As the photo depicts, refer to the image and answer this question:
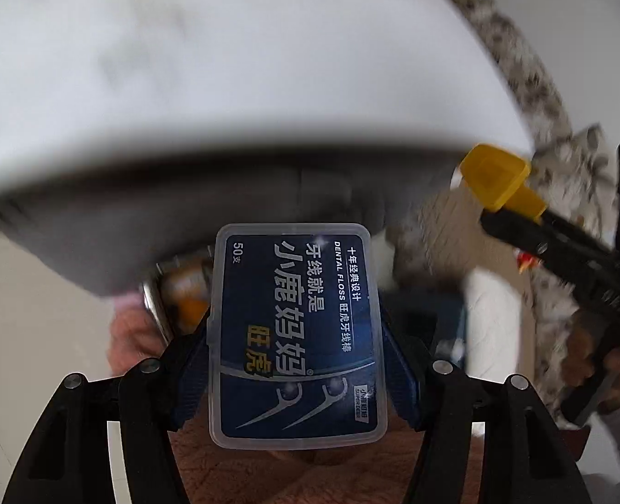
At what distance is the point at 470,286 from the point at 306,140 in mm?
667

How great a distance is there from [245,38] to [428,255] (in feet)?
3.243

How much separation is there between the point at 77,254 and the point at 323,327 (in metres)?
0.272

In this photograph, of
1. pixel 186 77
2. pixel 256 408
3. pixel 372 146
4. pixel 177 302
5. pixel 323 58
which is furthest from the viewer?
pixel 177 302

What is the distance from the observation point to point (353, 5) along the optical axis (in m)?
0.177

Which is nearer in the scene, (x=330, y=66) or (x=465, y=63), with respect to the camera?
(x=330, y=66)

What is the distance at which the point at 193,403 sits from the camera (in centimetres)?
7.1

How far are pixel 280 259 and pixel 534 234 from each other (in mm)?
129

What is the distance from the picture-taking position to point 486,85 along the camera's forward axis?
0.307 m

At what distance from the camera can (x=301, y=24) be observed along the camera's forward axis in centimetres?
14.0

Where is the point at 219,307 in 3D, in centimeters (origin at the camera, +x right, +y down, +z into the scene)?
(-3.1, 1.9, 9.2)

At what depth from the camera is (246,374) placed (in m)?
0.083

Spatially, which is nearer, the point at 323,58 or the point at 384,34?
the point at 323,58

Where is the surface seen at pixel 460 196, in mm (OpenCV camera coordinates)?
(538, -193, 891)

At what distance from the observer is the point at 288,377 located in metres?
0.084

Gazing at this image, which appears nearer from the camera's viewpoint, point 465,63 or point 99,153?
point 99,153

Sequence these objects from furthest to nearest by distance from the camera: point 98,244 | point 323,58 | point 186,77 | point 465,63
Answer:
point 465,63 → point 98,244 → point 323,58 → point 186,77

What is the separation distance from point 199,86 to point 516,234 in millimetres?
175

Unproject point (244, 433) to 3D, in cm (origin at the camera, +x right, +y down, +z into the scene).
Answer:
(-2.0, 5.9, 7.6)

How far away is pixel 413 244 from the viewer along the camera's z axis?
1.043 m

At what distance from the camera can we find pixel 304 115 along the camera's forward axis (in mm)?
128

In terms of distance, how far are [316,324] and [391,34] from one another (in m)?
0.255

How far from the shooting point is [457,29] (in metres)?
0.333
